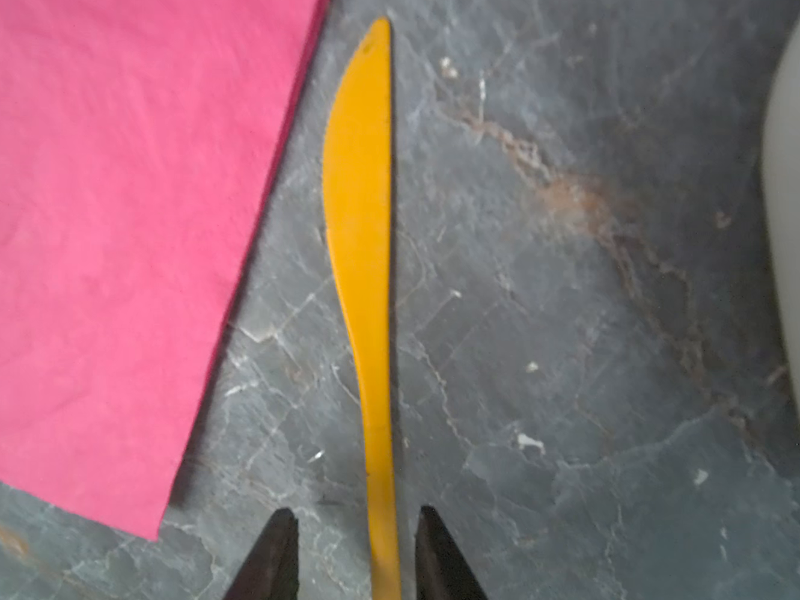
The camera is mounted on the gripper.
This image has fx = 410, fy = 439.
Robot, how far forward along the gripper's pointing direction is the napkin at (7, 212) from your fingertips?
2.3cm
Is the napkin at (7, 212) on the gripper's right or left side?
left
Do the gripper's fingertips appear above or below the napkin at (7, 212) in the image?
below
